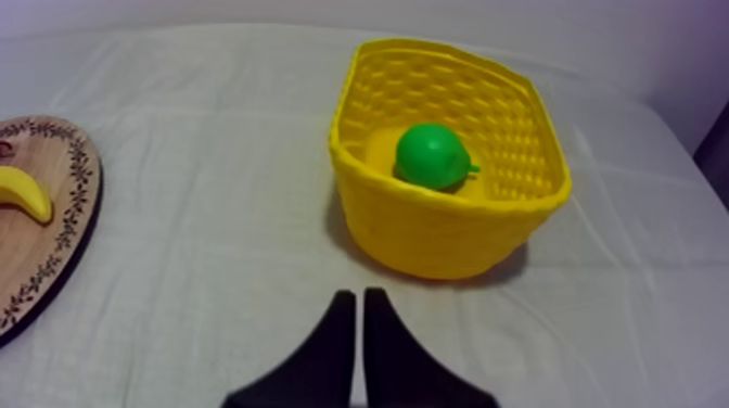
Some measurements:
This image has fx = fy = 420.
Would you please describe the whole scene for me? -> A robot gripper with dark fingers points towards a surface covered with a pale cloth. A yellow basket with a green, rounded object inside stands on the right. At the left edge, part of a round wooden board with a dark leafy border is visible, with a yellow, banana-like item on it.
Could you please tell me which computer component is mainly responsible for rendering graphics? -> The graphics processing unit (GPU)
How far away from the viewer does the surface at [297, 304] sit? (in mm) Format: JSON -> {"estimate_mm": 294}
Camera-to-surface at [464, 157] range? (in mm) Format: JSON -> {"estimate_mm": 370}
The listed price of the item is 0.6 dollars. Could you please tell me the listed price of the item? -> The listed price of the item is 0.6 dollars.
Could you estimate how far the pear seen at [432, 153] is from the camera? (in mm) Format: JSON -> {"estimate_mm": 353}
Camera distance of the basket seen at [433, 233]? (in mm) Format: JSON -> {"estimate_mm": 274}
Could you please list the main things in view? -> Basket, green rounded object, banana-like item, wooden board, pale cloth, gripper fingers
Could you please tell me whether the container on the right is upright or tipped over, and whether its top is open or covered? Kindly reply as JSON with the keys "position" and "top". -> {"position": "upright", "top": "open"}
